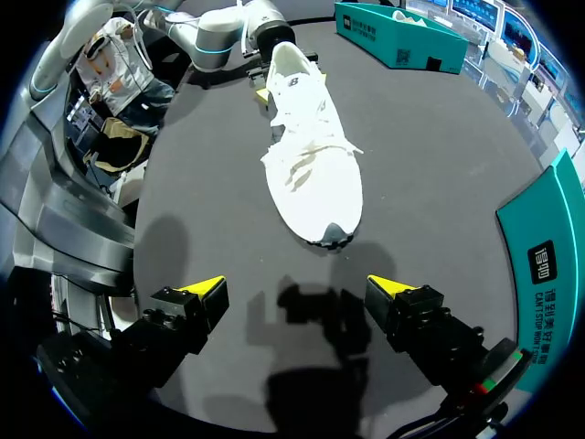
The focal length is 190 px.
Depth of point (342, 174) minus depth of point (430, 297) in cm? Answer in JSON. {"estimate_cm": 11.3}
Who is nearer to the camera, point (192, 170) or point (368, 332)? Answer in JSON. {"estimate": "point (368, 332)"}
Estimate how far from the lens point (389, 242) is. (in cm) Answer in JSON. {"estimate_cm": 20.4}
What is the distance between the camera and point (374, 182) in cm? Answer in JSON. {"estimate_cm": 23.7}
